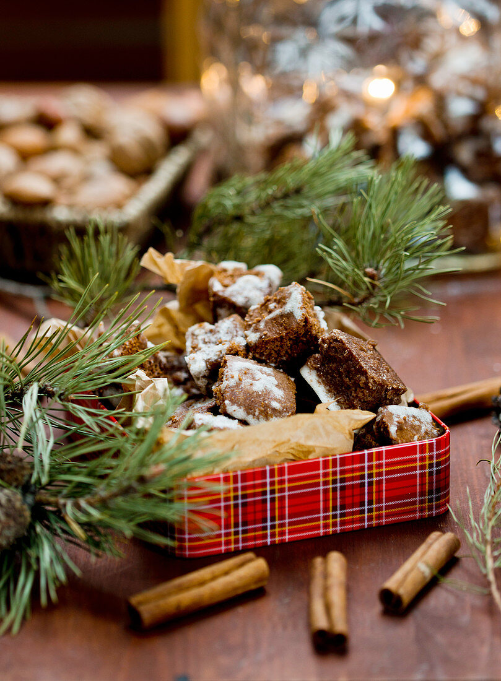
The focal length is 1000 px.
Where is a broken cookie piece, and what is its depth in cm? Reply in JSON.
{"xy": [352, 373], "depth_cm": 56.9}
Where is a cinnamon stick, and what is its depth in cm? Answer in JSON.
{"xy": [197, 590], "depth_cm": 51.0}
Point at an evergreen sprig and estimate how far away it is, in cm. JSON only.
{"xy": [277, 211], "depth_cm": 73.1}
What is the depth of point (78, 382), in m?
0.562
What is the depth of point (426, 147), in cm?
101.1
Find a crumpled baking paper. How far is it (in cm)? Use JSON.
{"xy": [281, 439], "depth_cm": 54.4}
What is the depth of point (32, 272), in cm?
100.1
